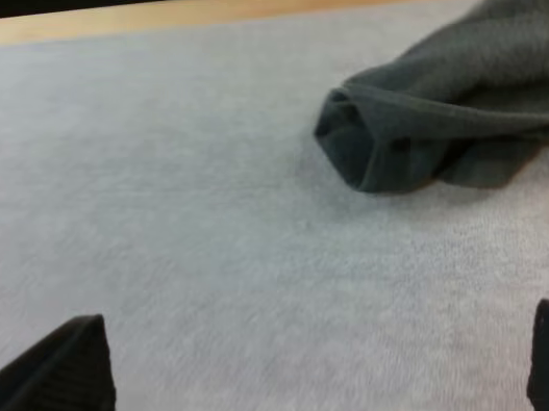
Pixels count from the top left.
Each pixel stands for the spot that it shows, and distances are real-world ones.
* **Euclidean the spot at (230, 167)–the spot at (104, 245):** 11.9 centimetres
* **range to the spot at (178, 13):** 64.6 centimetres
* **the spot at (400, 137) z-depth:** 43.4 centimetres
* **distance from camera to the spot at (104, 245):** 51.1 centimetres
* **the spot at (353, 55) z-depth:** 54.4 centimetres
